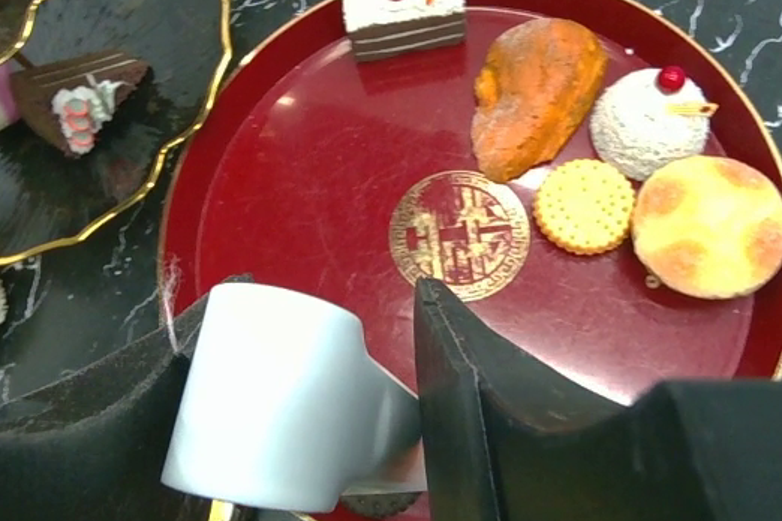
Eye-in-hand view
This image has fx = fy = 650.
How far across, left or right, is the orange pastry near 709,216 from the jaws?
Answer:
Roughly 15.9 centimetres to the right.
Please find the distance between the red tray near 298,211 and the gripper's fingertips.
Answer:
roughly 20.8 centimetres
